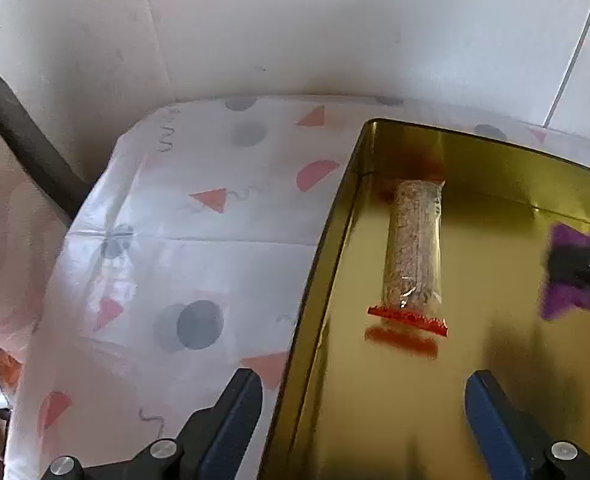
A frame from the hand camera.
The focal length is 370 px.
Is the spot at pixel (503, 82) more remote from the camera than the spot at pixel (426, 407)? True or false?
true
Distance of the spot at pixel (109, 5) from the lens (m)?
0.267 metres
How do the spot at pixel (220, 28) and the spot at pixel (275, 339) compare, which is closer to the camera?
the spot at pixel (275, 339)
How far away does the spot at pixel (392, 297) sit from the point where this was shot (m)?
0.177 metres
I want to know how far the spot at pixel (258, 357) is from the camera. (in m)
0.188 metres
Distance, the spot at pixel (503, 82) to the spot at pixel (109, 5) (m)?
0.370 metres
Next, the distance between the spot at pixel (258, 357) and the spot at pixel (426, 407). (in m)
0.091 metres
